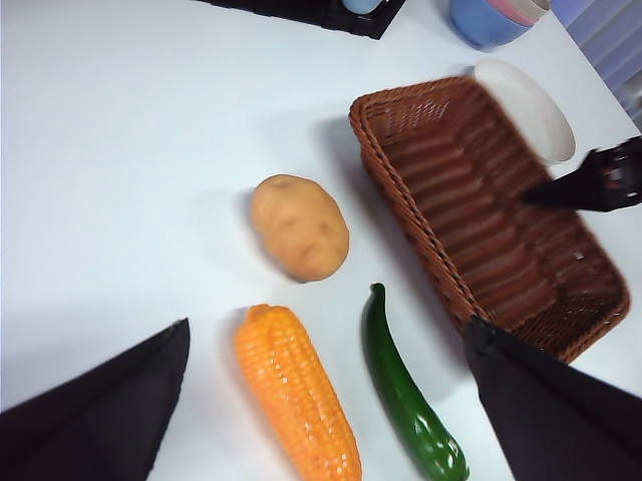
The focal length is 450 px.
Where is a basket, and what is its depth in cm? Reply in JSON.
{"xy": [482, 200], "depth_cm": 50.9}
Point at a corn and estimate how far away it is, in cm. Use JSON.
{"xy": [296, 396], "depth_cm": 28.1}
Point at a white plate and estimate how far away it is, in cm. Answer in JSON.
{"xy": [527, 105], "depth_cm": 74.9}
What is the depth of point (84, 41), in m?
0.403
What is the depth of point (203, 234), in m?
0.363
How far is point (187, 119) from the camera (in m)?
0.412
